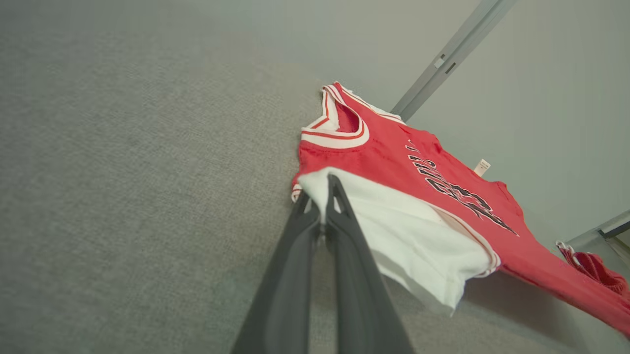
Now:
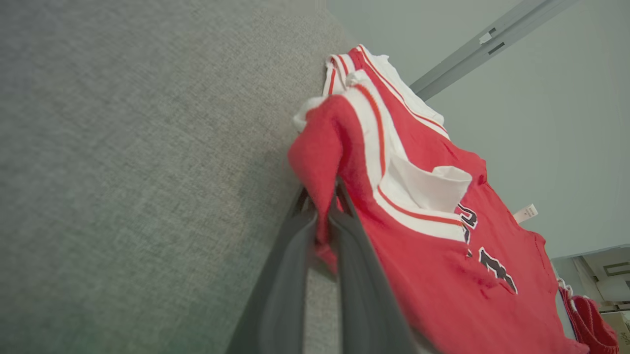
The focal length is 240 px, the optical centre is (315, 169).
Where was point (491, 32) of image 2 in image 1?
[442, 57]
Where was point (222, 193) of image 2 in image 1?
[283, 180]
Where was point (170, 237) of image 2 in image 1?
[267, 199]
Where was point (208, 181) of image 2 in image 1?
[276, 175]
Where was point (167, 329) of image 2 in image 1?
[275, 235]
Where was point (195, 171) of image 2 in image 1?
[269, 171]
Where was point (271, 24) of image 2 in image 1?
[283, 94]
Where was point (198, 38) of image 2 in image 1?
[251, 110]
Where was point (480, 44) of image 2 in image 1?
[437, 68]
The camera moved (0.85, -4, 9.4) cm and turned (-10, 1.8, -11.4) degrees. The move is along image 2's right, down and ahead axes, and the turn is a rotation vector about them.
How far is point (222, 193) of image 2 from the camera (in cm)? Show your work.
Same point in image 1: (283, 180)
Lens distortion: small
Corrected for the turn = (283, 180) rotated by (10, -1.8, 11.4) degrees = (278, 131)
Shift in y = 131 - 193 = -62 px
Pixels from centre = 131 - 169 = -38 px
Depth = (focal length · move down - pixels from centre · move ahead) / shift = (240 · (-4) - (-38) · 9.4) / (-62) = (-960 - (-357.2)) / (-62) = -602.8 / (-62) = 9.7 cm
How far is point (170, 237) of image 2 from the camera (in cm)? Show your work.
Same point in image 1: (267, 199)
Lens distortion: small
Corrected for the turn = (267, 199) rotated by (10, -1.8, 11.4) degrees = (258, 146)
Shift in y = 146 - 237 = -91 px
Pixels from centre = 146 - 169 = -23 px
Depth = (focal length · move down - pixels from centre · move ahead) / shift = (240 · (-4) - (-23) · 9.4) / (-91) = (-960 - (-216.2)) / (-91) = -743.8 / (-91) = 8.2 cm
